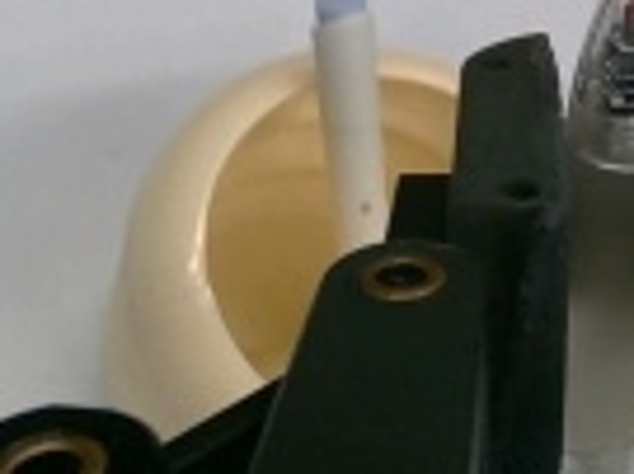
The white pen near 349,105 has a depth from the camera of 210 mm.
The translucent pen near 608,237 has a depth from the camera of 102 mm.
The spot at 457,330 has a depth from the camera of 71 mm.
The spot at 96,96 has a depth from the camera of 312 mm.
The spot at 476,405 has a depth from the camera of 65 mm.
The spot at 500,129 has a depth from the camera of 92 mm.
